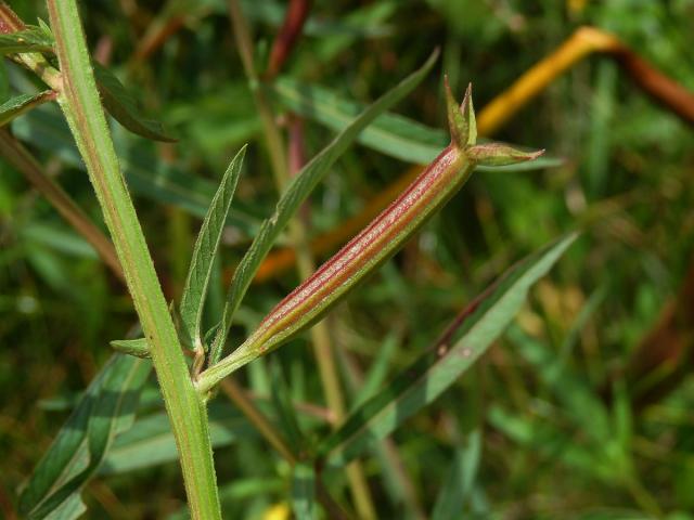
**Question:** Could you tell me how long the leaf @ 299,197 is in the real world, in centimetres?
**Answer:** 4.6 centimeters

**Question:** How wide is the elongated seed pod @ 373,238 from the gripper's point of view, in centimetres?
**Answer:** 0.4 centimeters

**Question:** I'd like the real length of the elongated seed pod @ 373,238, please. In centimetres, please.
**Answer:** 4.3 centimeters

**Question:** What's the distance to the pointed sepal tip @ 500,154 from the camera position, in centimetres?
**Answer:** 16.5 centimeters

